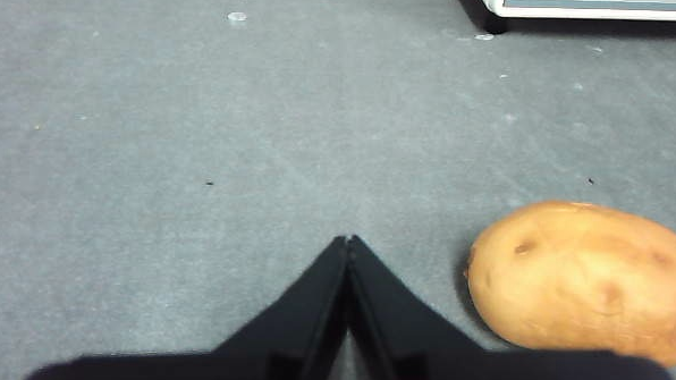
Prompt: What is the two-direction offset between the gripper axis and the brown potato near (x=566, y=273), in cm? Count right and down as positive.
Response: (7.8, 3.6)

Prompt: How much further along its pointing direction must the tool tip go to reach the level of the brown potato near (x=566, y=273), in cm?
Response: 5.3

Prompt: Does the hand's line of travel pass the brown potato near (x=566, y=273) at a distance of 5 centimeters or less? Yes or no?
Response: no

